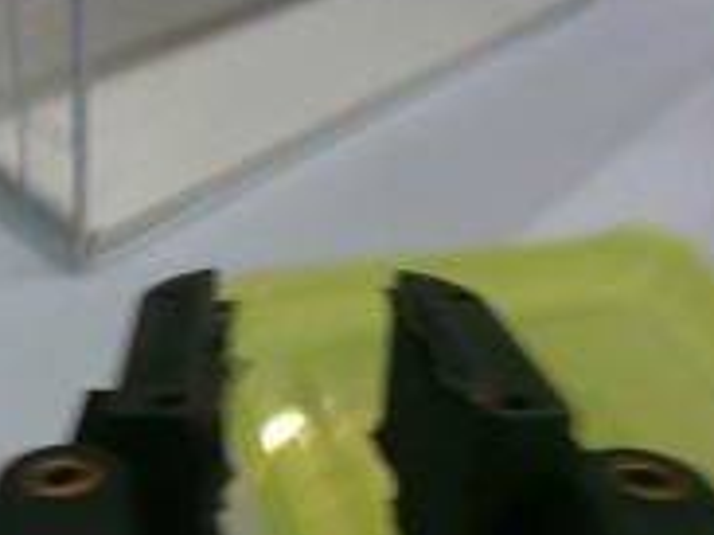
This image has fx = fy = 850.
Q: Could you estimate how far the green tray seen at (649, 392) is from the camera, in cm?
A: 28 centimeters
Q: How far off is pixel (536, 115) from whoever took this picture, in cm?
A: 41 centimeters
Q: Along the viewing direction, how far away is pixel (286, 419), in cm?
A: 24 centimeters
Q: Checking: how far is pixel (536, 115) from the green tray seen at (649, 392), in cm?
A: 17 centimeters
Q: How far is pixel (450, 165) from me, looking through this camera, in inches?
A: 14 inches
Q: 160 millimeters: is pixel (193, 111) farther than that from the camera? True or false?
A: true
